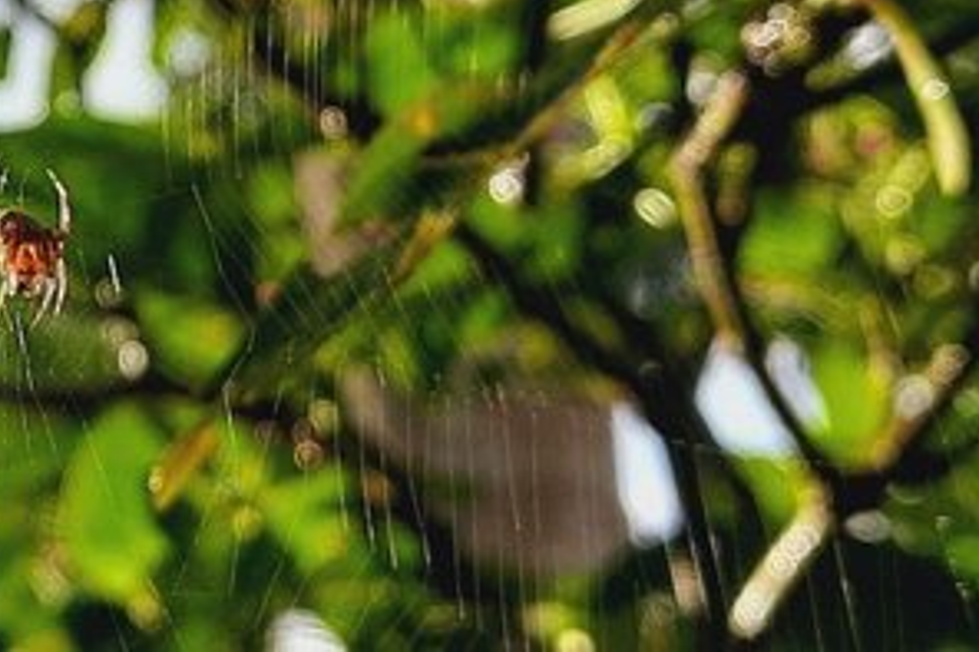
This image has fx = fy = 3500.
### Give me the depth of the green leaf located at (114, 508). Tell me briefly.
Around 69.5 cm.

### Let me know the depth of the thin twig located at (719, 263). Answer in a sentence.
Its depth is about 73.4 cm.

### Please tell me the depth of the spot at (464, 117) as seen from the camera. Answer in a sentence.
That's 70.8 cm.

